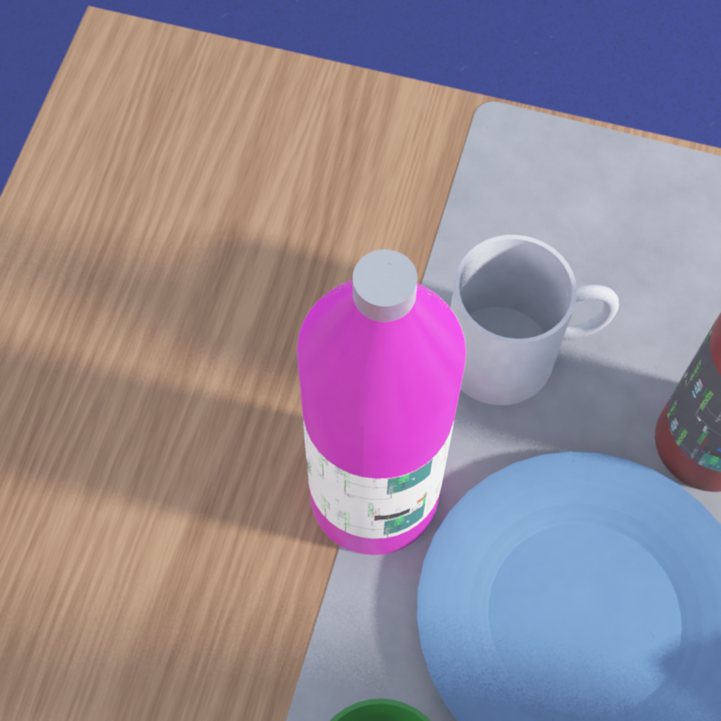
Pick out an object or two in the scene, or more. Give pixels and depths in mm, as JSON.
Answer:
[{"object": "mug", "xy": [518, 307], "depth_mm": 914}, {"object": "bottle", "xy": [378, 404], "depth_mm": 625}]

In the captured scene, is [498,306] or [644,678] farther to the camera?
[498,306]

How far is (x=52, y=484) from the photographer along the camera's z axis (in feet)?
2.842

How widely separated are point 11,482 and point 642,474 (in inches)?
17.05

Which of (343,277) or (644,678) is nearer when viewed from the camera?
(644,678)

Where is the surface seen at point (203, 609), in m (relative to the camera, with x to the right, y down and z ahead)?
(-0.104, 0.165, 0.830)

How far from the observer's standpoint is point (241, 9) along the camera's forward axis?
6.687ft

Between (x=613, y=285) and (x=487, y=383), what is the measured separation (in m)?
0.143

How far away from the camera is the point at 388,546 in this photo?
830mm

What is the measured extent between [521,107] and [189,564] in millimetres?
446

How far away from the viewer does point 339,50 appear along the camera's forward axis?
2.005m

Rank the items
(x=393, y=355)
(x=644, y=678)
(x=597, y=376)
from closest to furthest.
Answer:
1. (x=393, y=355)
2. (x=644, y=678)
3. (x=597, y=376)

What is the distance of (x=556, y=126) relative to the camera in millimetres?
992

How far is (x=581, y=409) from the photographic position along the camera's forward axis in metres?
0.891

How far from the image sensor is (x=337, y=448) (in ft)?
2.225

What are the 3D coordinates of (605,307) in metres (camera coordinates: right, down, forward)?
(0.167, -0.036, 0.854)

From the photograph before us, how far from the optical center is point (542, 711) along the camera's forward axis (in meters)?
0.798

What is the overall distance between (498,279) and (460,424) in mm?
106
